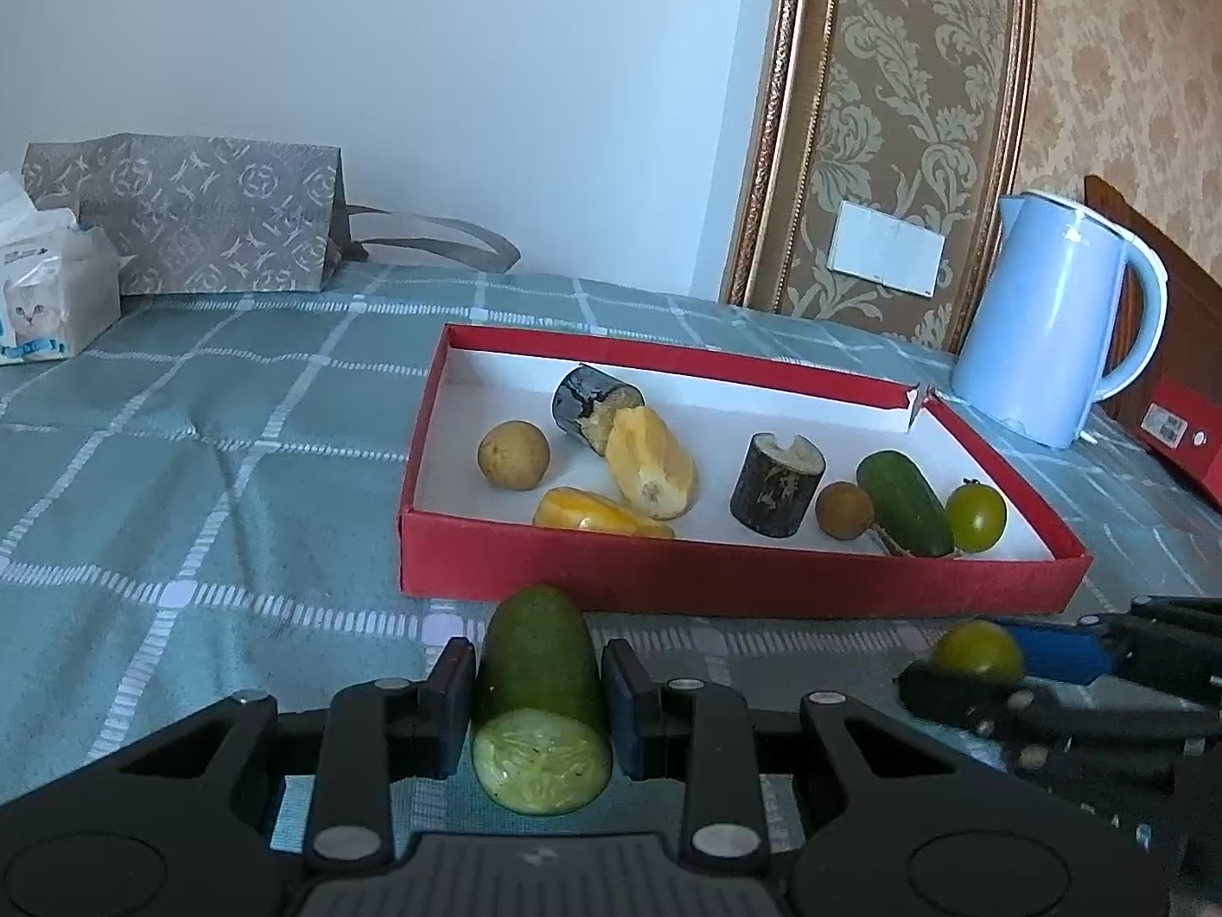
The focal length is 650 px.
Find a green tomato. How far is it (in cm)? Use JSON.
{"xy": [974, 509], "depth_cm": 26.7}
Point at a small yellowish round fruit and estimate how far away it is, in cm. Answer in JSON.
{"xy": [512, 455], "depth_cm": 25.6}
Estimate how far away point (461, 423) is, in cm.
31.3
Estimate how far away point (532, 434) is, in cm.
26.2
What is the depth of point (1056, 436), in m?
0.473
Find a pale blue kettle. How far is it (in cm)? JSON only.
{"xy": [1036, 345], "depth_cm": 45.8}
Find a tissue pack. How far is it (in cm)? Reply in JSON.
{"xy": [37, 298], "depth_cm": 30.2}
